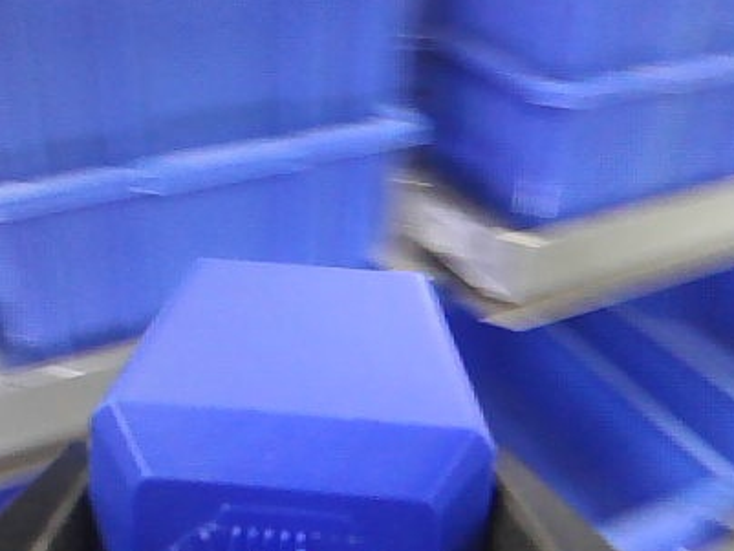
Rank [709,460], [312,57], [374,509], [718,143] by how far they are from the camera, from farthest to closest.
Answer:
[709,460] > [718,143] > [312,57] > [374,509]

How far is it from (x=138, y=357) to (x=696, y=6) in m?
0.888

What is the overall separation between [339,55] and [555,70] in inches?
9.50

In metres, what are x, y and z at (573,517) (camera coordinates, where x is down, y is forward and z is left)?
(0.026, 0.101, -0.022)

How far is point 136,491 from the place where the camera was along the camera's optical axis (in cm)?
9.1

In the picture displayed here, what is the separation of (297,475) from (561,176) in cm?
81.7

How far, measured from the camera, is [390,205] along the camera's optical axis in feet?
2.703

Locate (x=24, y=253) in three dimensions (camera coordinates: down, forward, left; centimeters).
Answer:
(-1.6, 64.4, 24.9)

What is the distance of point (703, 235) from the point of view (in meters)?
1.033

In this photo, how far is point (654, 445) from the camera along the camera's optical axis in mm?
1309

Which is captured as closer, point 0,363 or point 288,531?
point 288,531

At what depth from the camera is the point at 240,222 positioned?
71.6 cm

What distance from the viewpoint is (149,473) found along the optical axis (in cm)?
9.2

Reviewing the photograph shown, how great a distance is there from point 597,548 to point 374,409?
0.027 m

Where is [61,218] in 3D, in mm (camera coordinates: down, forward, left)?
(-41, 638, 220)

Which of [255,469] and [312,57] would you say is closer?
[255,469]

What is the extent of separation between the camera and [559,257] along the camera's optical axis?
0.916m

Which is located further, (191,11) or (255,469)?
(191,11)

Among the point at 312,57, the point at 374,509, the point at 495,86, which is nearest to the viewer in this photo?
the point at 374,509

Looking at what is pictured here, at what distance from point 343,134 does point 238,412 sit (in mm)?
641

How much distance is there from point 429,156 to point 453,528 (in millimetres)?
917

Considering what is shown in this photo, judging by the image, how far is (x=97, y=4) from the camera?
58.6 cm

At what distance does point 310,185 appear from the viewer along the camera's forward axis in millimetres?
736
